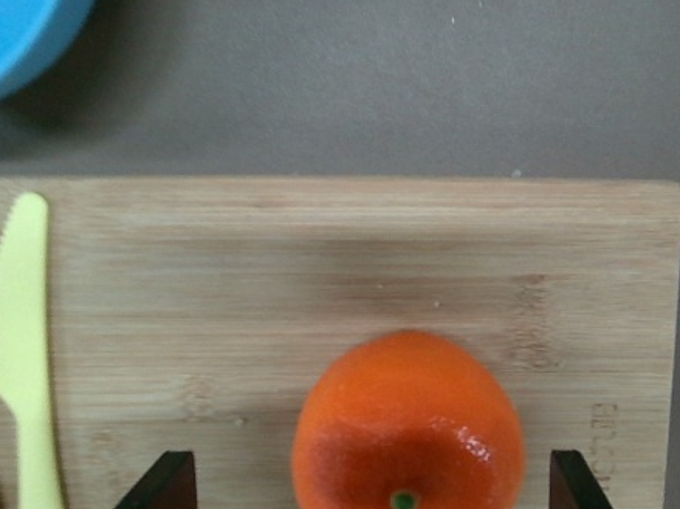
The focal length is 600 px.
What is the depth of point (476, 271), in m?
0.22
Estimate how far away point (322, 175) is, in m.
0.23
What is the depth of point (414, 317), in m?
0.22
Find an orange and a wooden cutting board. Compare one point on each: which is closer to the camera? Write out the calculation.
Orange: pixel (409, 443), depth ≈ 16.8 cm
Wooden cutting board: pixel (209, 296), depth ≈ 21.5 cm
Depths: 16.8 < 21.5
Answer: orange
